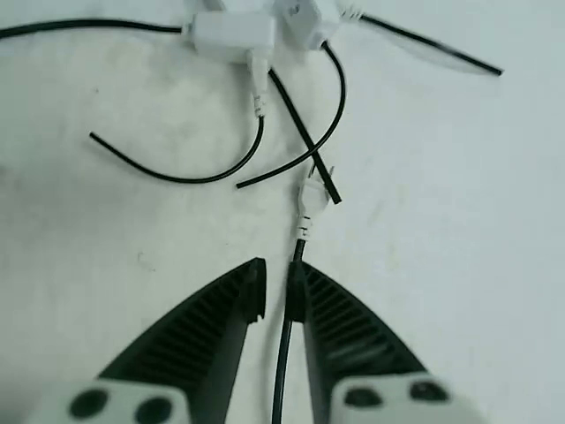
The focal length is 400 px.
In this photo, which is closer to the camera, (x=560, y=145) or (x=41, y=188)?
(x=41, y=188)

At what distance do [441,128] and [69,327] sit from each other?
0.890ft

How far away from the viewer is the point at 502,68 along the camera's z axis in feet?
1.051

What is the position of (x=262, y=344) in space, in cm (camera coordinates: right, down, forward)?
(-0.9, 8.0, 23.2)

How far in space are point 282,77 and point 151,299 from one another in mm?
164

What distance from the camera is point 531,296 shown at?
284 millimetres

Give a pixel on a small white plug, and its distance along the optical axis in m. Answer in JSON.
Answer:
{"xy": [311, 200], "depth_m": 0.247}

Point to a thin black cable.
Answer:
(282, 362)

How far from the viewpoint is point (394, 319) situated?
255 millimetres

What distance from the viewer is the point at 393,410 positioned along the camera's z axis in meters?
0.073

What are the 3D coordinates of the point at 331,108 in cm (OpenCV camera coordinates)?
(3.7, -6.7, 27.5)

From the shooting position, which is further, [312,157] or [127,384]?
[312,157]

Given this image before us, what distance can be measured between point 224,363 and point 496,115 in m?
0.298

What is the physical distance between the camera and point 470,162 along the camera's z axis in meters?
0.294

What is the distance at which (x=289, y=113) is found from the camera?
265 mm

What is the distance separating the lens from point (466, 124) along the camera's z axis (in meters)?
0.301

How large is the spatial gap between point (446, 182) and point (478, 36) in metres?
0.130

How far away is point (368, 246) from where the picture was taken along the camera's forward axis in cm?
26.0
